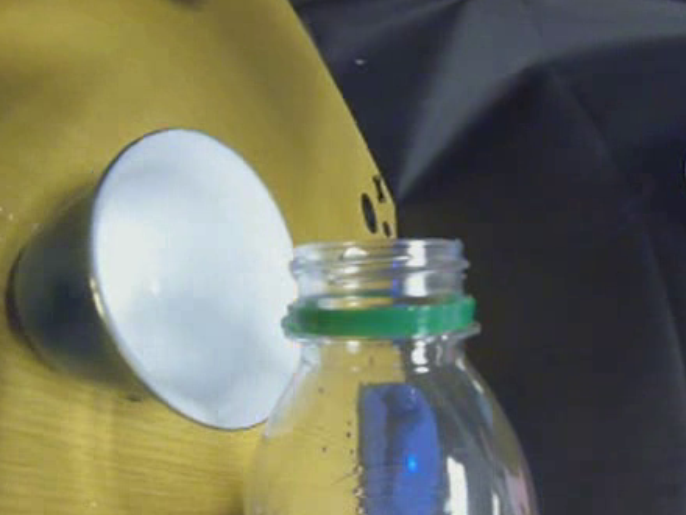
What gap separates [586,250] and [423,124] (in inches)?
9.31

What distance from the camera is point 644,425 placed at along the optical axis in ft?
1.147

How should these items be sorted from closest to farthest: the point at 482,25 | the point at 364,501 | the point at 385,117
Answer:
the point at 364,501, the point at 482,25, the point at 385,117

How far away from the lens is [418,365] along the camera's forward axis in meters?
0.080

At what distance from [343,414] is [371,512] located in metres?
0.020

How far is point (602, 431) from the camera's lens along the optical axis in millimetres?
367

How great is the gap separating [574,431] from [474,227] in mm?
279

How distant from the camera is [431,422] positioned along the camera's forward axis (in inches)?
3.01

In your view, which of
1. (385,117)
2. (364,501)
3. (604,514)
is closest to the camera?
(364,501)

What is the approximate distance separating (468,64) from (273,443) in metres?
0.527

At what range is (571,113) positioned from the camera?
523 mm

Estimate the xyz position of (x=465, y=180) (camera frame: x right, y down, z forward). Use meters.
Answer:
(0.144, -0.111, 0.583)

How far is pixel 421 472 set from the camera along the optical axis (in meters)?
0.073

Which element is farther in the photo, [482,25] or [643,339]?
[482,25]

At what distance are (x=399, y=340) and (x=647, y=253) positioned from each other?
0.451m

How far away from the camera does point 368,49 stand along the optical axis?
1.774 ft

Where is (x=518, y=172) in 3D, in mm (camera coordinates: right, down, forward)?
(201, -122, 554)

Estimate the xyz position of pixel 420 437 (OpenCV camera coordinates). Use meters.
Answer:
(0.013, 0.033, 0.075)

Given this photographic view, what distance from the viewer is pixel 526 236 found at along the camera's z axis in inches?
20.19

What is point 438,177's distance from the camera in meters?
0.600

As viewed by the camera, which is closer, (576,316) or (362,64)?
(576,316)

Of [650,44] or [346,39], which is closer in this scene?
[650,44]

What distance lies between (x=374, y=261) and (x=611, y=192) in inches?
19.47
